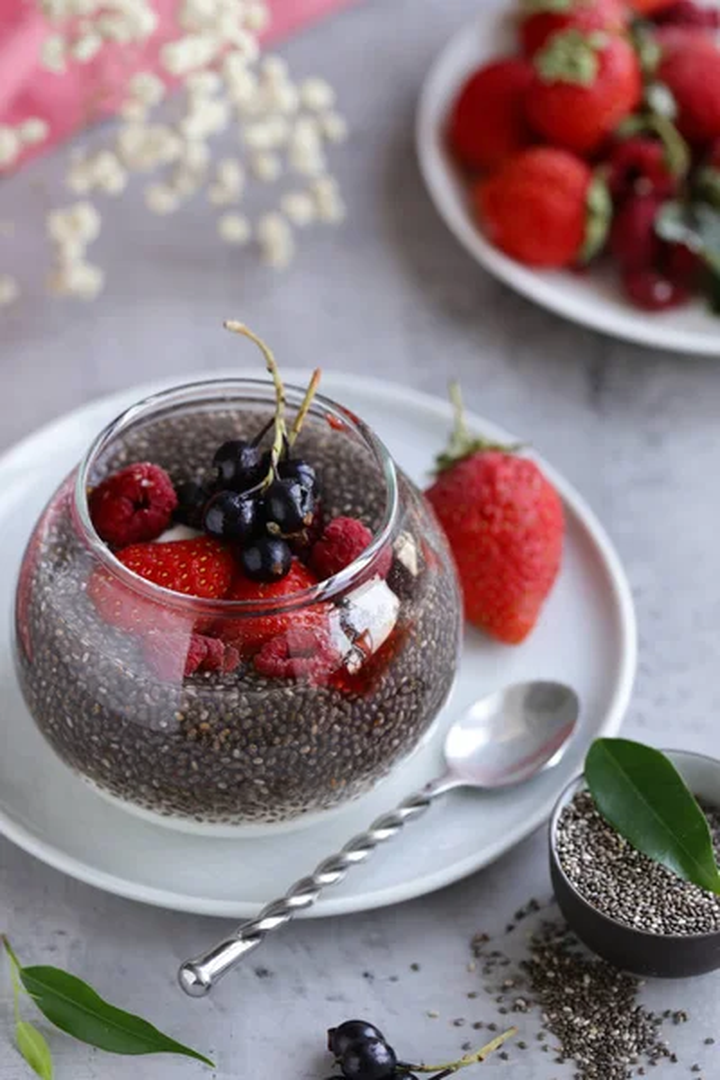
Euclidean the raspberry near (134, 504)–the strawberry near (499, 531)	96 mm
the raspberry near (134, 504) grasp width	19 mm
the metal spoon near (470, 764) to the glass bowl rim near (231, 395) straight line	100 mm
